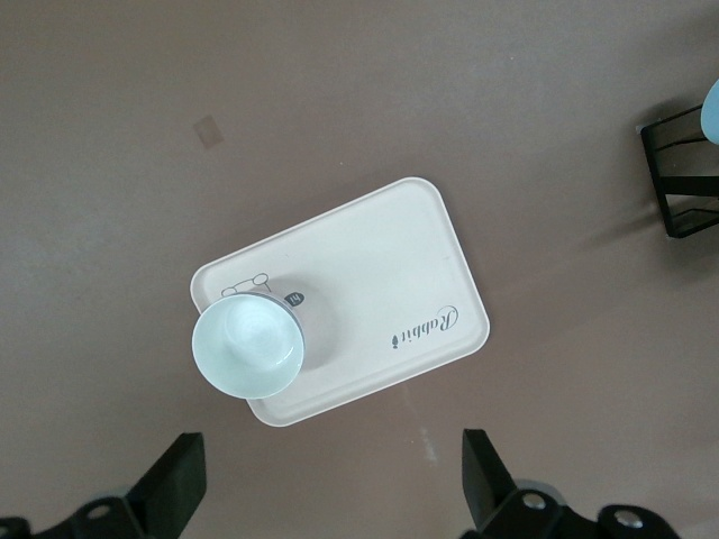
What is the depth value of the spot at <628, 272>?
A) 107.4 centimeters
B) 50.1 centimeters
B
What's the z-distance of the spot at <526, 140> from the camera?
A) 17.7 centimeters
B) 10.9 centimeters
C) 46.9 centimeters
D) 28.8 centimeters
C
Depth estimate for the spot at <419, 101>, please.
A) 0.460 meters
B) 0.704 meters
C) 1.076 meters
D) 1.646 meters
A
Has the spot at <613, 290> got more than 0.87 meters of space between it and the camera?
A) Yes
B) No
B
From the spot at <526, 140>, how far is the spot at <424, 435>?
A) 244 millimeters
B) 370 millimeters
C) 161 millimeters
B
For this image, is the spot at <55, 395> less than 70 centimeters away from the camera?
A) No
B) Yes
B
